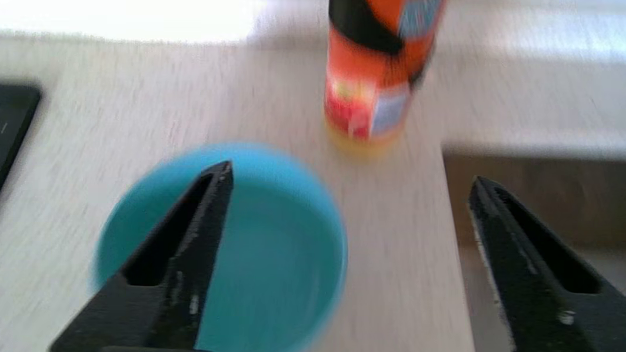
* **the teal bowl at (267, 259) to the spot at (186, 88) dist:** 154 mm
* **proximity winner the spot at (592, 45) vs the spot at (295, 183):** the spot at (295, 183)
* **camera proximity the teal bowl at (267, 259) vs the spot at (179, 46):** the teal bowl at (267, 259)
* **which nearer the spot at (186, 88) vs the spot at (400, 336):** the spot at (400, 336)
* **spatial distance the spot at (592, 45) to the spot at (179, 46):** 347 mm
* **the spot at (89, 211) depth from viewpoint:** 229 mm
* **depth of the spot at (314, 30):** 314 mm
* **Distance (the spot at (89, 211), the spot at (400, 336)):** 195 mm
